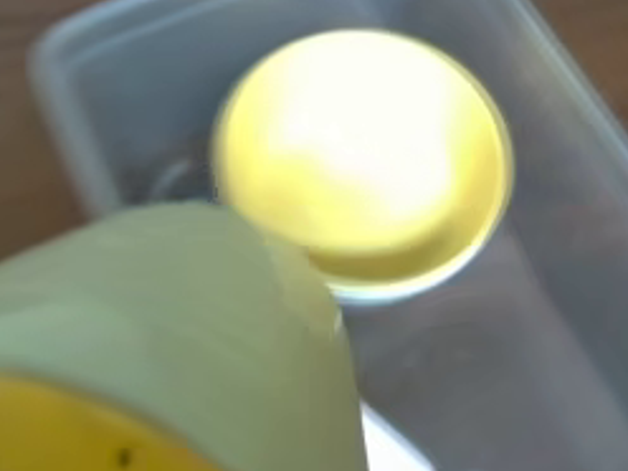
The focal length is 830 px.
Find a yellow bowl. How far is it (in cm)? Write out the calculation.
Pixel: (363, 150)
Endpoints: (257, 63), (480, 247)
Size in the image = √((480 - 257)² + (247 - 63)²) = 289 px
Real size ≈ 11.9 cm
Depth = focal length × real size / size in the image = 830 × 11.9 / 289 = 34.2 cm
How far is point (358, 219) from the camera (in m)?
0.36
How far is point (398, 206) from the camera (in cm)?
36.3
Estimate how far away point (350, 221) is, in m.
0.35
